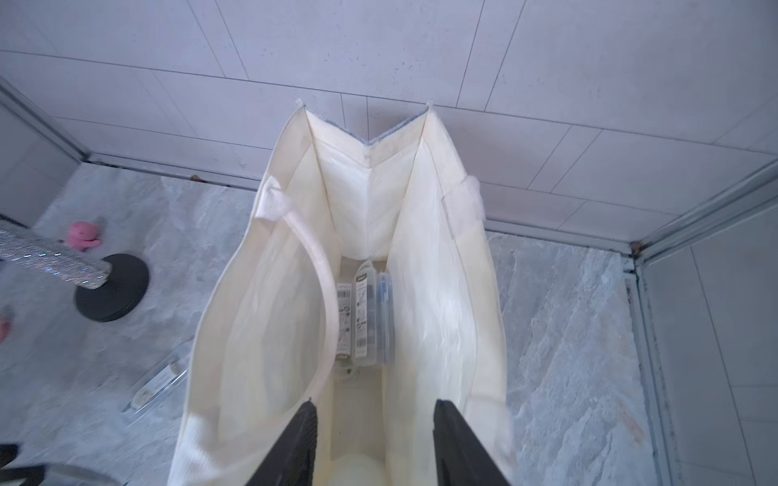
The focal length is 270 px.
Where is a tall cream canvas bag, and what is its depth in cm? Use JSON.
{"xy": [382, 199], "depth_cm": 30.8}
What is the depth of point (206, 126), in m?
0.480
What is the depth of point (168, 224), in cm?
53.8
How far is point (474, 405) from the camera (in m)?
0.179
